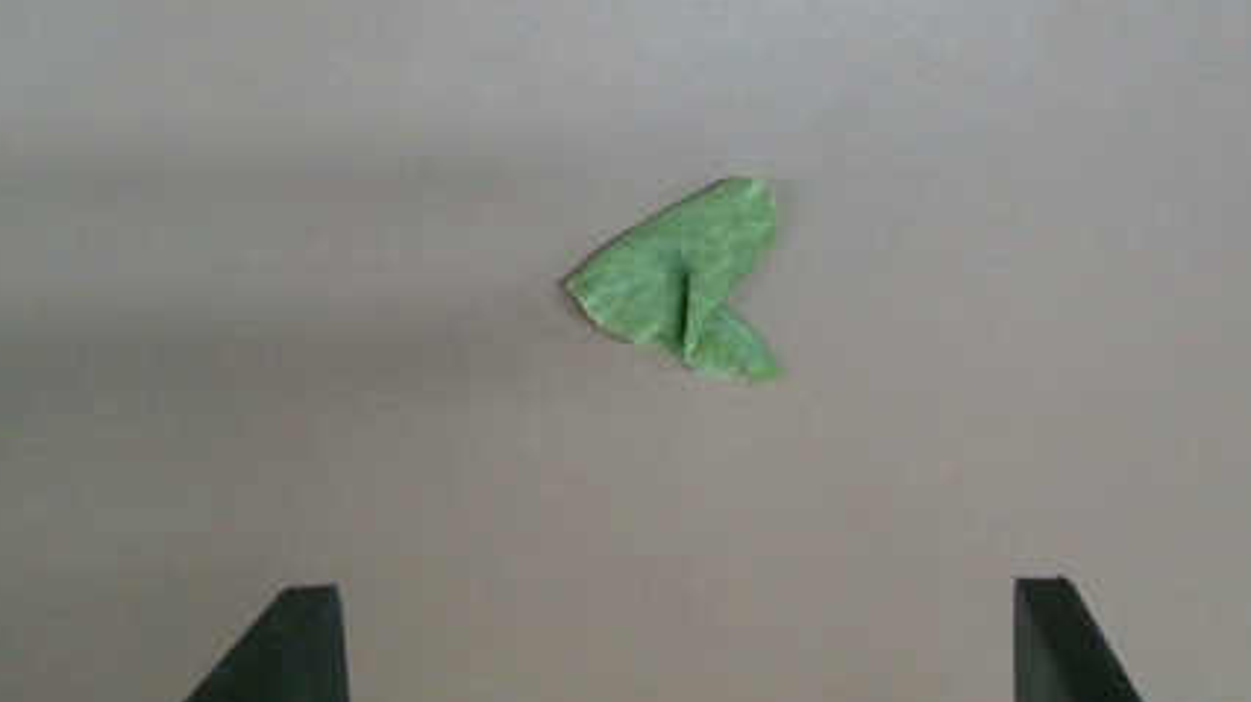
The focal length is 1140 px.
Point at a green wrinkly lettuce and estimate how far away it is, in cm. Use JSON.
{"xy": [688, 280], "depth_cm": 60.2}
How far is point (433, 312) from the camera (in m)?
0.601
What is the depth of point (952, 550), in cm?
65.9
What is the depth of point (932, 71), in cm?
61.6
